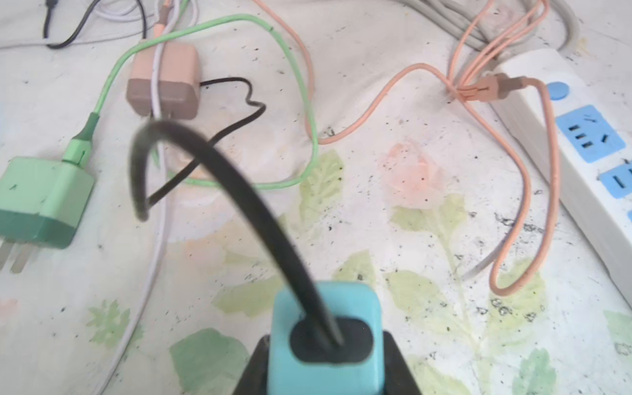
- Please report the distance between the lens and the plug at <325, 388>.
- about 7.4 cm
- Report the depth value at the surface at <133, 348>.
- about 19.3 cm
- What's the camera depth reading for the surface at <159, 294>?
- about 20.3 cm
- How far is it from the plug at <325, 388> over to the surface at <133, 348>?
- about 16.1 cm
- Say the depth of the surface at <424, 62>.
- about 26.5 cm
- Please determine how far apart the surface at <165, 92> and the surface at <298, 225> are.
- about 12.5 cm
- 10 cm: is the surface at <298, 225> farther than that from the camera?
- yes
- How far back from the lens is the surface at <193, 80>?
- about 23.1 cm
